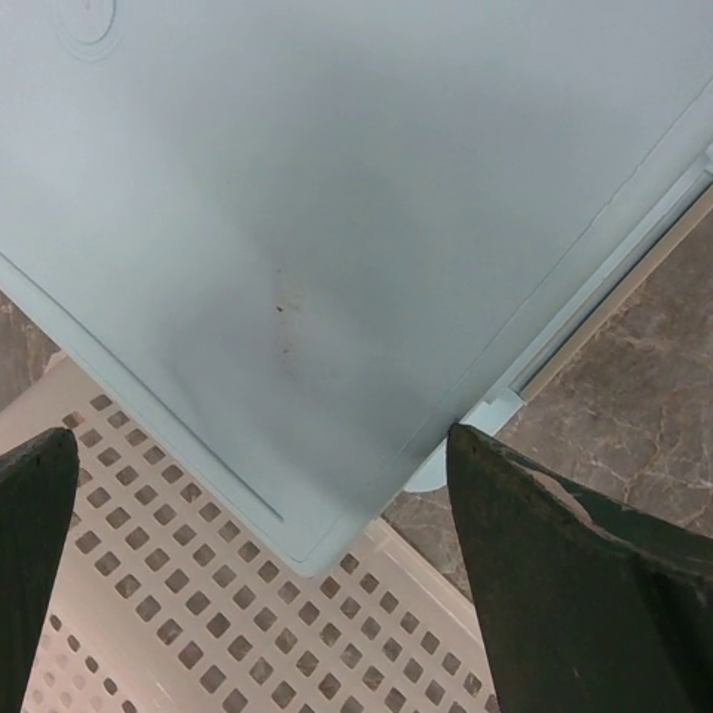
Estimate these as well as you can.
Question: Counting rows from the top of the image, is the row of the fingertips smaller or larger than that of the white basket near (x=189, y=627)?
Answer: Smaller.

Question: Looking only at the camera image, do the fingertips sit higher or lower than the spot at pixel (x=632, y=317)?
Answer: Lower.

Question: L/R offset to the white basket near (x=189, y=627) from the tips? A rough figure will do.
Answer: 1 in to the left.

